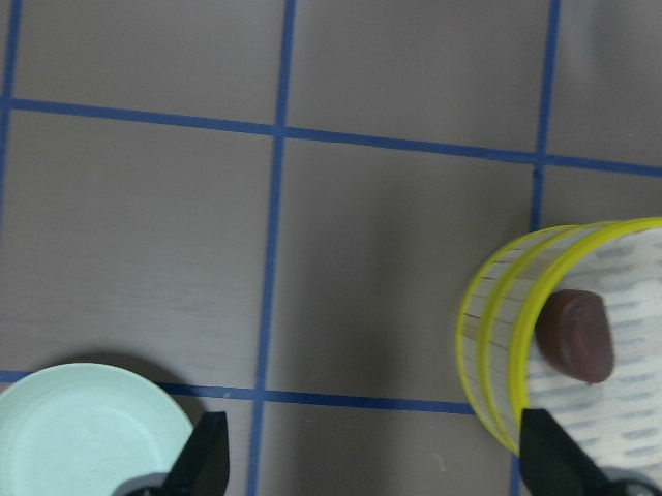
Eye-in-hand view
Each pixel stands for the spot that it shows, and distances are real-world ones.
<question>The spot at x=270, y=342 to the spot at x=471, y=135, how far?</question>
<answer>The straight-line distance between the spot at x=270, y=342 and the spot at x=471, y=135 is 0.268 meters.</answer>
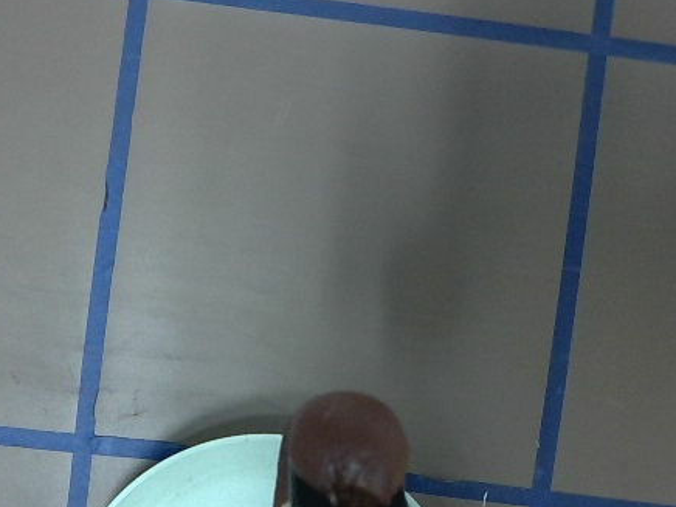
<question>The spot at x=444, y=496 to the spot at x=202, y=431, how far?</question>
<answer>The straight-line distance between the spot at x=444, y=496 and the spot at x=202, y=431 is 0.131 meters.</answer>
